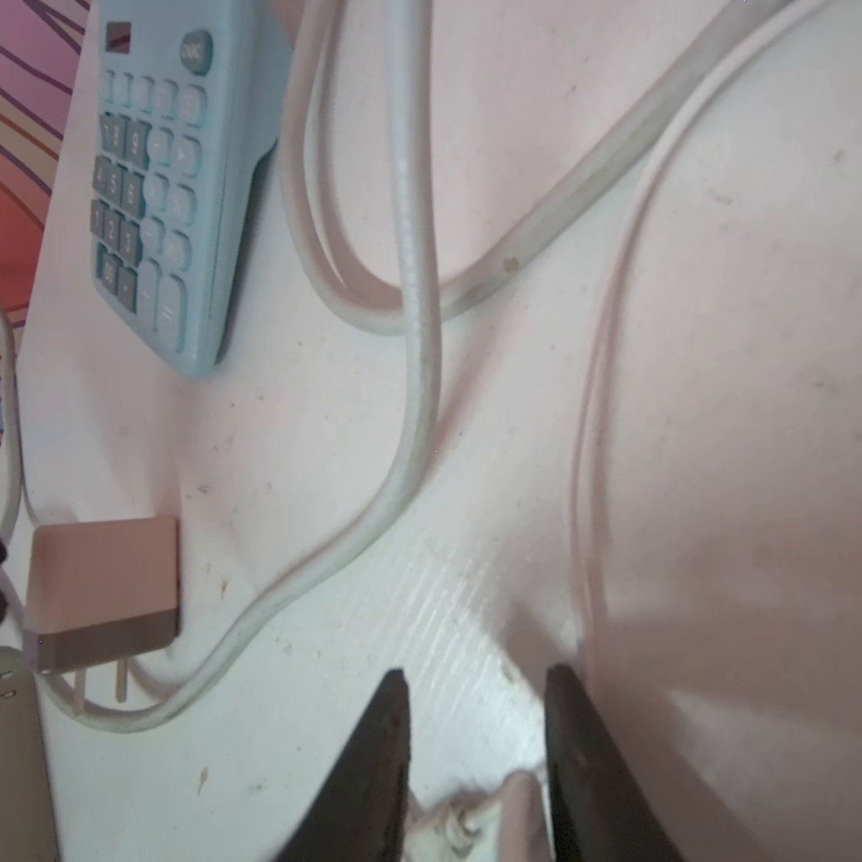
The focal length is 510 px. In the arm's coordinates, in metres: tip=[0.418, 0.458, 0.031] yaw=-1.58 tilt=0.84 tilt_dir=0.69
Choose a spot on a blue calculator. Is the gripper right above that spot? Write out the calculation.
Blue calculator: at (195, 46)
Going straight down, the gripper lands at: (523, 675)
Error right in the picture ≈ -0.094 m
Error up in the picture ≈ 0.159 m
Picture right, in the arm's axes = (cos(yaw), sin(yaw)) = (cos(-1.58), sin(-1.58)) = (-0.009, -1.000)
Picture up, in the arm's axes = (-sin(yaw), cos(yaw)) = (1.000, -0.009)
Move = error right * picture right + error up * picture up = -0.094 * (-0.009, -1.000) + 0.159 * (1.000, -0.009) = (0.160, 0.093) m
Goal = tip + move = (0.418, 0.458) + (0.160, 0.093) = (0.578, 0.551) m
Distance to move = sqrt(0.160^2 + 0.093^2) = 0.185 m
Lined up (within 0.02 m)? 0.185 >= 0.02, so no
